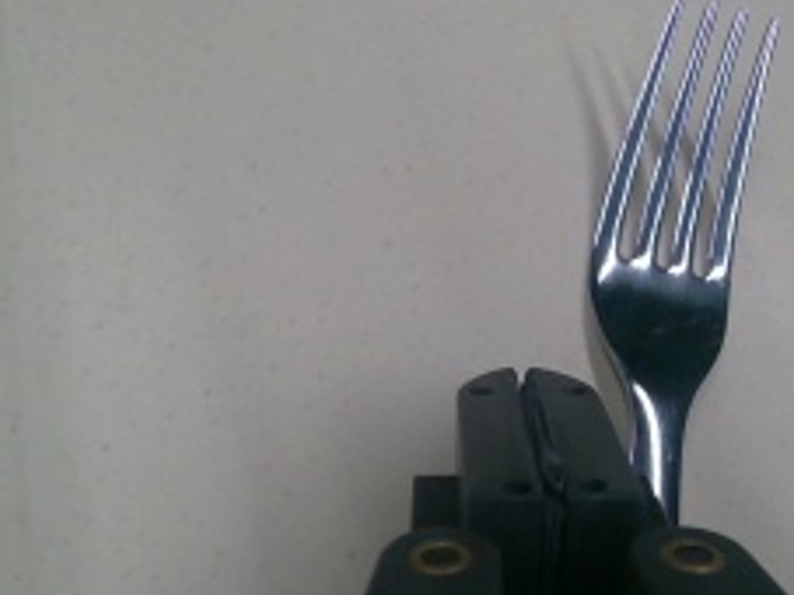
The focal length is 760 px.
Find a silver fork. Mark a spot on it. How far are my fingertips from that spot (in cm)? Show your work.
Where the fingertips would meet: pixel (516, 429), depth ~ 11.2 cm
Silver fork: pixel (662, 288), depth ~ 12.9 cm
Forward = object depth - fingertip depth = 12.9 - 11.2 = 1.7 cm
Right of the fingertips ~ 2.6 cm
Down from the fingertips ~ -2.3 cm
Distance = sqrt(forward**2 + right**2 + down**2) = sqrt(1.7**2 + 2.6**2 + (-2.3)**2) = 3.9 cm
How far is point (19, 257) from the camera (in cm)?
11.4
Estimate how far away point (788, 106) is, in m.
0.15
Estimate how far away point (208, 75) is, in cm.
13.0
